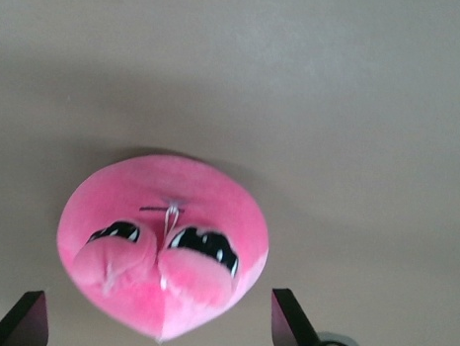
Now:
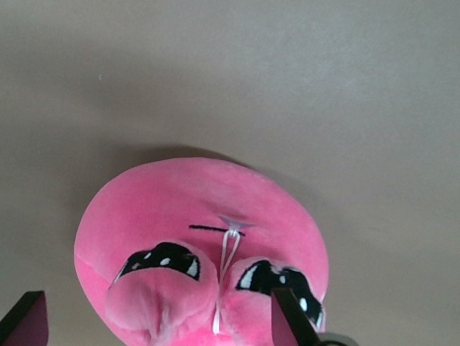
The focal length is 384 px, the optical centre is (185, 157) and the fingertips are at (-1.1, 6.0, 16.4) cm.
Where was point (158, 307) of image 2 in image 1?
[104, 262]
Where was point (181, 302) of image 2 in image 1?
[121, 258]
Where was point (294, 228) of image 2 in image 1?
[229, 204]
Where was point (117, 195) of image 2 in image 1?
[86, 191]
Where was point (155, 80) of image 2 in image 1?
[114, 94]
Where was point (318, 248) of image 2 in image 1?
[253, 218]
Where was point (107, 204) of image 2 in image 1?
[78, 199]
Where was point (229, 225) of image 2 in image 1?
[169, 204]
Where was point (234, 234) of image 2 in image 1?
[174, 211]
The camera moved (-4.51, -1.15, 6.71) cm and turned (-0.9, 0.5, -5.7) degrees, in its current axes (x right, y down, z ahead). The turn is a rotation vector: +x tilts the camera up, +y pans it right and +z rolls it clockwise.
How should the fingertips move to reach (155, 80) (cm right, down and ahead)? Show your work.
In image 1: (114, 94)
Lens distortion: small
With the camera's turn undone = (114, 94) rotated by (0.9, -0.5, 5.7) degrees = (117, 81)
Disparity in x = 117 - 155 = -38 px
Pixels from centre = 117 - 185 = -68 px
Depth = (focal length * move right - pixels from centre * move ahead) / disparity = (384 * (-4.51) - (-68) * 6.71) / (-38) = (-1731.84 - (-456.28)) / (-38) = -1275.56 / (-38) = 33.6 cm
Right of the camera = (x - centre x) * depth / focal length = (155 - 185) * 33.6 / 384 = -2.6 cm
Down from the camera = (y - centre y) * depth / focal length = (80 - 157) * 33.6 / 384 = -6.7 cm
Offset = (right, down, depth) - fingertips = (-2.6, -6.7, 33.6) - (-1.1, 6.0, 16.4) = (-1.5, -12.7, 17.2) cm
Between the fingers? no
